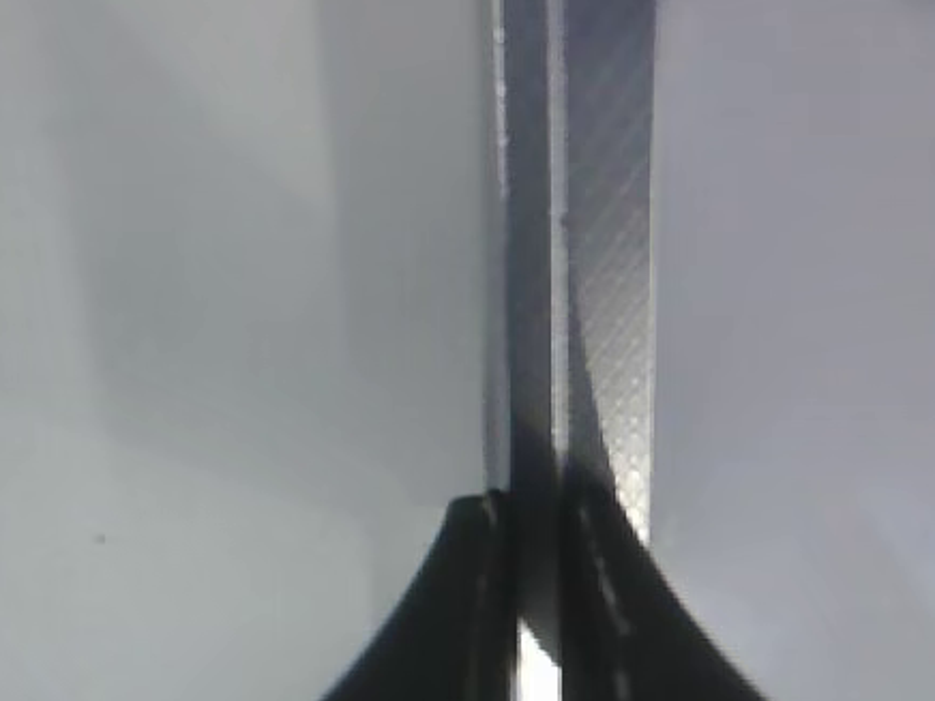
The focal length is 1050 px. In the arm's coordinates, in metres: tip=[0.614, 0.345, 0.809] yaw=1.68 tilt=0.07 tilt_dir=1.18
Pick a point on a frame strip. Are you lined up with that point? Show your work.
Frame strip: pixel (603, 251)
Going straight down, the gripper lands at: (532, 499)
Gap right in the picture ≈ 0.009 m
Gap up in the picture ≈ 0.033 m
Picture right, in the arm's axes = (cos(yaw), sin(yaw)) = (cos(1.68), sin(1.68)) = (-0.109, 0.994)
Picture up, in the arm's axes = (-sin(yaw), cos(yaw)) = (-0.994, -0.109)
Move = gap right · picture right + gap up · picture up = 0.009 · (-0.109, 0.994) + 0.033 · (-0.994, -0.109) = (-0.034, 0.005) m
New position = tip + move = (0.614, 0.345) + (-0.034, 0.005) = (0.580, 0.350) m
Length of the move = √((-0.034)² + 0.005²) = 0.034 m
Lined up (within 0.02 m)? 0.034 ≥ 0.02, so no
